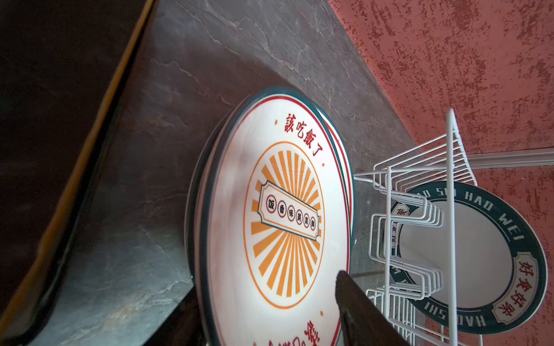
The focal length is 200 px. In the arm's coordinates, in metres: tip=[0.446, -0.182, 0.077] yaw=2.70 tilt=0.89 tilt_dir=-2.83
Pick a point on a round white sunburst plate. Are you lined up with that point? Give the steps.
Round white sunburst plate: pixel (272, 227)
Spot straight below the gripper: (236, 266)
Offset right in the picture ≈ 0.040 m
Offset up in the picture ≈ 0.016 m
Picture right, in the arm's axes = (cos(yaw), sin(yaw)) = (cos(2.70), sin(2.70)) = (-0.904, 0.427)
Picture up, in the arm's axes = (-sin(yaw), cos(yaw)) = (-0.427, -0.904)
Move = offset right × picture right + offset up × picture up = 0.040 × (-0.904, 0.427) + 0.016 × (-0.427, -0.904) = (-0.043, 0.003) m
New position = tip + move = (0.446, -0.182) + (-0.043, 0.003) = (0.403, -0.179) m
Length of the move = √((-0.043)² + 0.003²) = 0.043 m
Lined up (within 0.02 m)? 0.043 ≥ 0.02, so no
